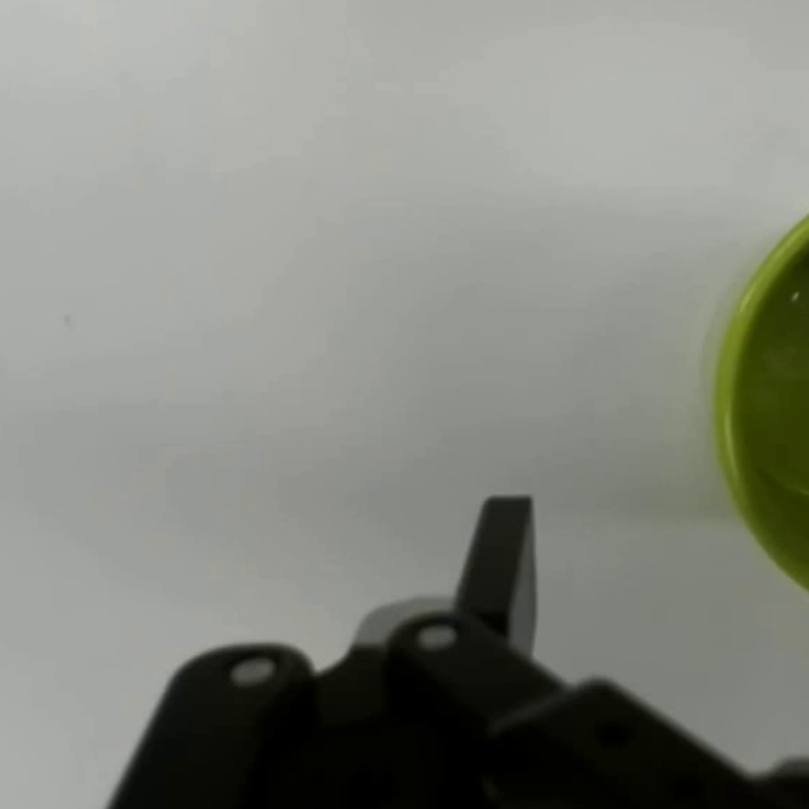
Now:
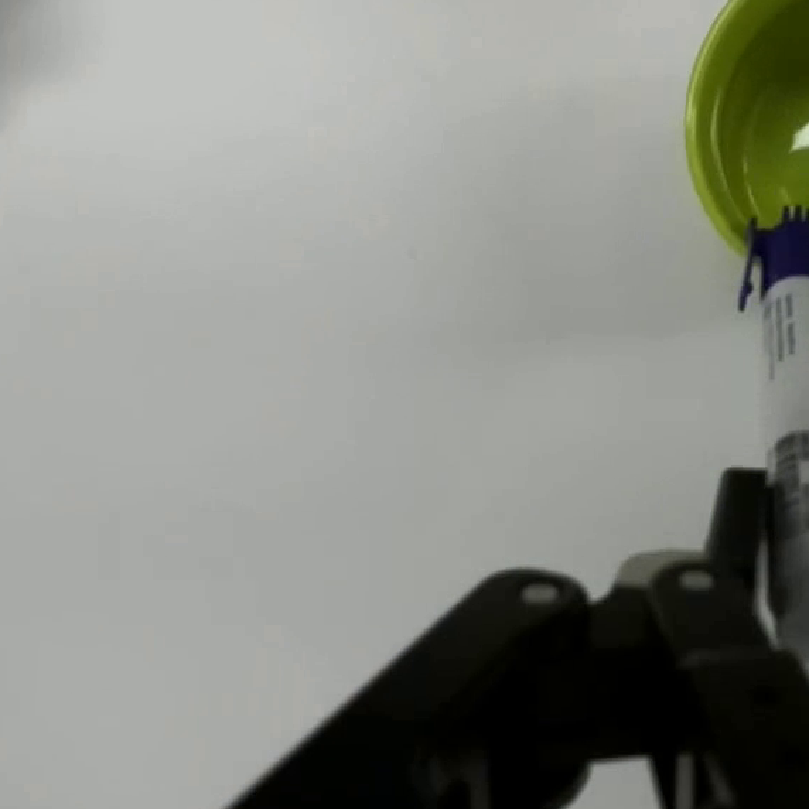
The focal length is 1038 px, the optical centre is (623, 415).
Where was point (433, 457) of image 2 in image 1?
[46, 580]
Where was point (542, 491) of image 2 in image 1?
[177, 651]
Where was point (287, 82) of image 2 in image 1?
out of view
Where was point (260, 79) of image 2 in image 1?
out of view
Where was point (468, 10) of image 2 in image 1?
[206, 45]
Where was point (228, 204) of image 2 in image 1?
out of view
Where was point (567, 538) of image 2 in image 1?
hidden
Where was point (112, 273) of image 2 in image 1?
out of view
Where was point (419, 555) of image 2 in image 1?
[3, 695]
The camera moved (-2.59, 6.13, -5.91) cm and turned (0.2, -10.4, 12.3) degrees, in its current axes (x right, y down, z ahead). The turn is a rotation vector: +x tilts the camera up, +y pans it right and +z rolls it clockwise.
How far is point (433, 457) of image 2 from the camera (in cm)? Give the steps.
Same point in image 1: (46, 580)
Lens distortion: small
Without the rotation = (46, 580) rotated by (-0.2, 10.4, -12.3) degrees = (314, 662)
Shift in y = 662 − 457 = 205 px
Pixels from centre = 662 − 415 = 247 px
Depth = (focal length × move down − pixels from centre × move ahead) / shift = (1038 × 6.13 − 247 × (-5.91)) / 205 = (6362.94 − (-1459.77)) / 205 = 7822.71 / 205 = 38.2 cm
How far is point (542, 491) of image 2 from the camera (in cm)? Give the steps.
Same point in image 1: (177, 651)
Lens distortion: small
Without the rotation = (177, 651) rotated by (-0.2, 10.4, -12.3) degrees = (441, 708)
Shift in y = 708 − 491 = 217 px
Pixels from centre = 708 − 415 = 293 px
Depth = (focal length × move down − pixels from centre × move ahead) / shift = (1038 × 6.13 − 293 × (-5.91)) / 217 = (6362.94 − (-1731.63)) / 217 = 8094.57 / 217 = 37.3 cm
